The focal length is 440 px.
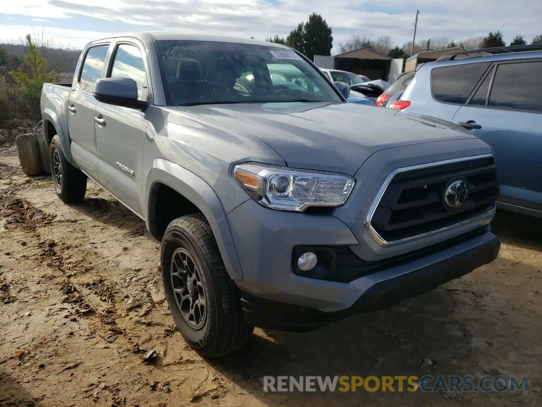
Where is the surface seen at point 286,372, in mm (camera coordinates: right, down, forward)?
(88, 946, 2447)

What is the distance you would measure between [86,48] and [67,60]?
11.2m

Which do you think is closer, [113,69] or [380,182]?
[380,182]

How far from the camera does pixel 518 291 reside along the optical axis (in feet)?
11.0

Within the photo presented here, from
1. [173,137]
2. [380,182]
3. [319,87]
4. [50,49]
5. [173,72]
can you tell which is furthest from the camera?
[50,49]

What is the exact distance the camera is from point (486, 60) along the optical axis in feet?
14.4

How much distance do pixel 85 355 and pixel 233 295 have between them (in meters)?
1.08

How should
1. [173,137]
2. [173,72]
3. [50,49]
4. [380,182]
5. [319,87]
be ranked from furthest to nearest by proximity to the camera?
[50,49] > [319,87] > [173,72] > [173,137] > [380,182]

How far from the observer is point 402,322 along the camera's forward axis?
293cm

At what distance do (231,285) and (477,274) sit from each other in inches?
94.7

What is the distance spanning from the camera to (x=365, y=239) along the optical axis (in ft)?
6.38

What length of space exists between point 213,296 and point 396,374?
113cm

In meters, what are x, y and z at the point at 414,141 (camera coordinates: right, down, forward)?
(0.73, -0.31, 2.20)

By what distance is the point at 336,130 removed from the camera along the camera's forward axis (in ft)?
7.41

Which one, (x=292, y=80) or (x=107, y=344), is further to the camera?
(x=292, y=80)

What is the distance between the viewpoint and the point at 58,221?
4762mm

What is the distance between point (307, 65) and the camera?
390cm

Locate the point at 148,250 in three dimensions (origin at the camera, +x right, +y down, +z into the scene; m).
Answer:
(-1.13, 0.44, 4.02)

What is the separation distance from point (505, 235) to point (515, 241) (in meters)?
0.17

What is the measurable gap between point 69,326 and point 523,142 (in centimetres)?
388

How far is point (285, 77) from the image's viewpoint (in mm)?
3521

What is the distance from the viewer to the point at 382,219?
1959 mm

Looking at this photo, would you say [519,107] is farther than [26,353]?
Yes
